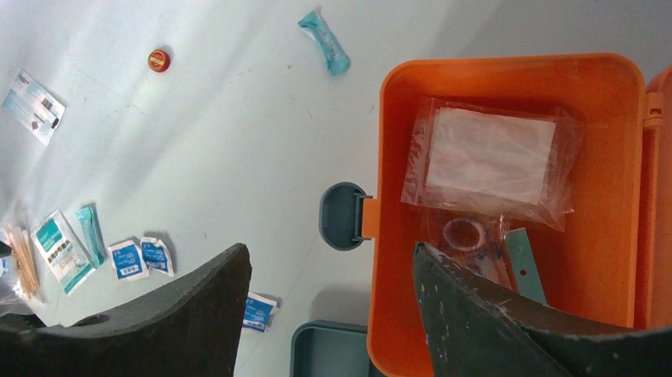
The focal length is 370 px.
Prompt: How long is a straight line from the fingertips to the tape roll seen at (x=465, y=233)? Roughly is fine. Answer in a sentence.
Response: The Euclidean distance from the gripper fingertips to the tape roll seen at (x=465, y=233) is 221 millimeters.

